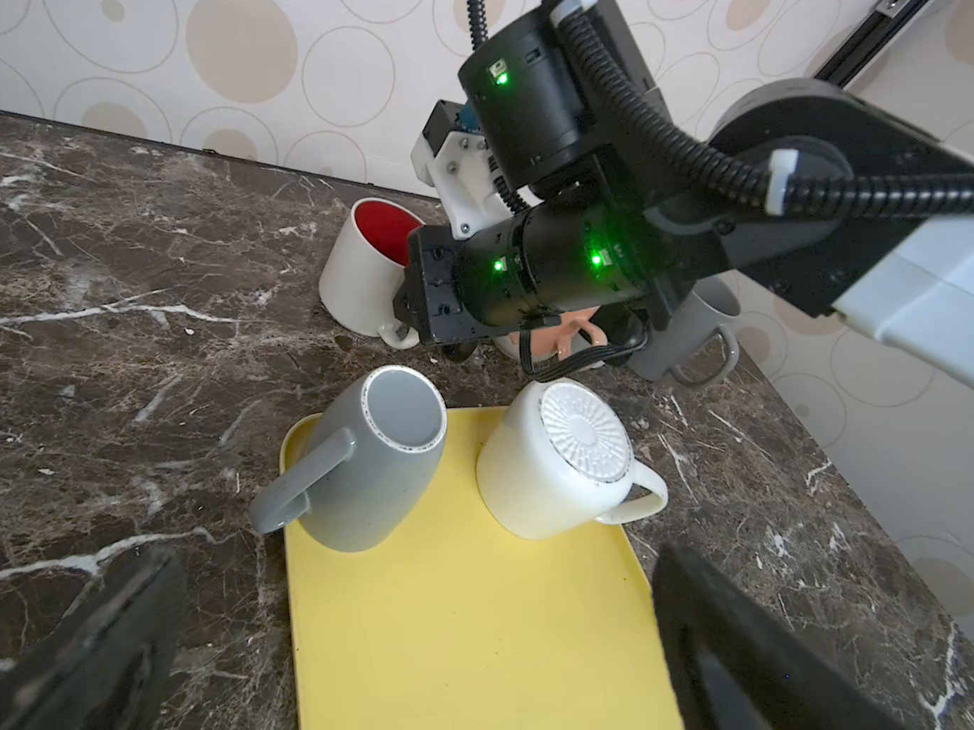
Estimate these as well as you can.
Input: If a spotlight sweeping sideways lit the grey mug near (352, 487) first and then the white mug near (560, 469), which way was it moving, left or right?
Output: Right.
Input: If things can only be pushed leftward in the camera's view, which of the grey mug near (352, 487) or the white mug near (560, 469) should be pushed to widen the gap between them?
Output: The grey mug.
